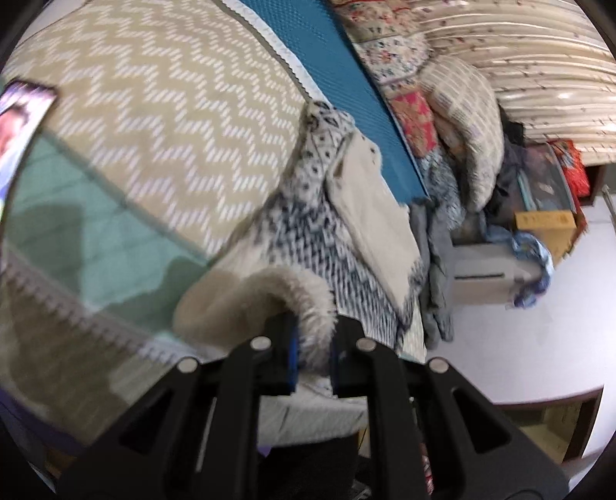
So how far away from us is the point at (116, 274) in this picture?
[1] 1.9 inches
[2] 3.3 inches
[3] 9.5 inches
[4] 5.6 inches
4
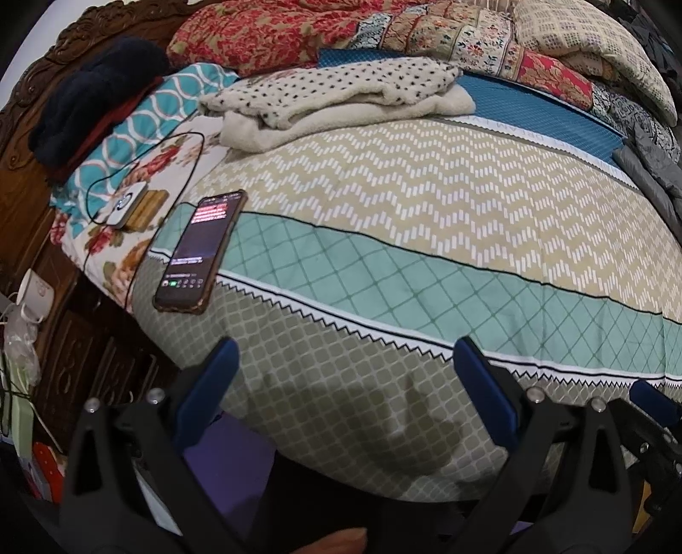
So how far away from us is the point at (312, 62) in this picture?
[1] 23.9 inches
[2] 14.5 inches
1
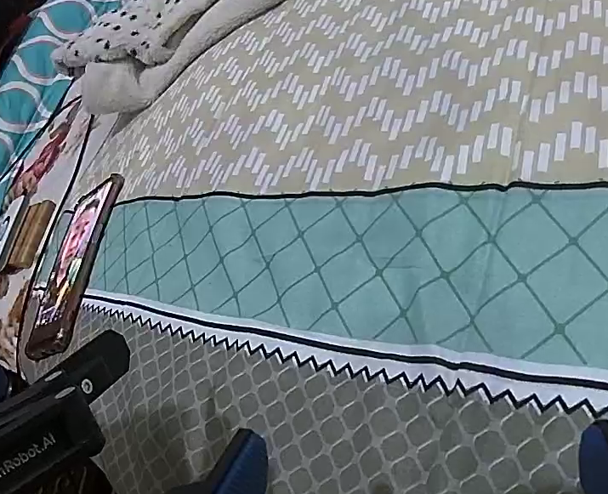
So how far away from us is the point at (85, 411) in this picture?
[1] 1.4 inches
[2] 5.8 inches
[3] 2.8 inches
2
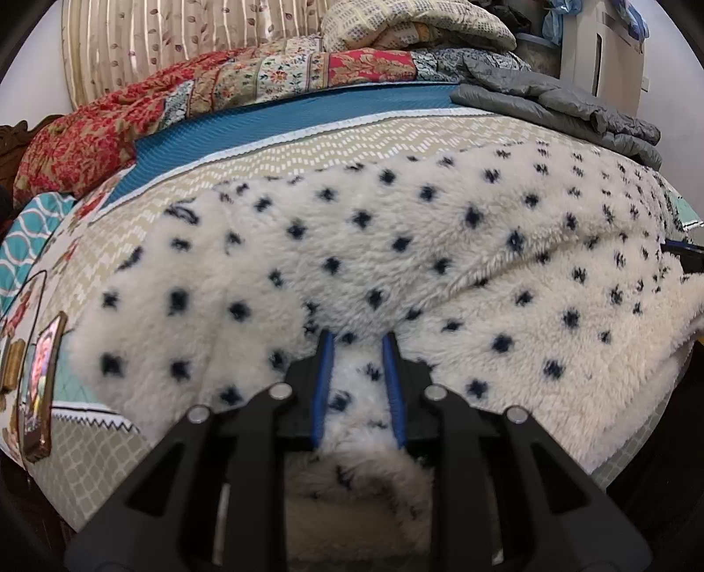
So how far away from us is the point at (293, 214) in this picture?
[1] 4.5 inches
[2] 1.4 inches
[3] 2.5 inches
1
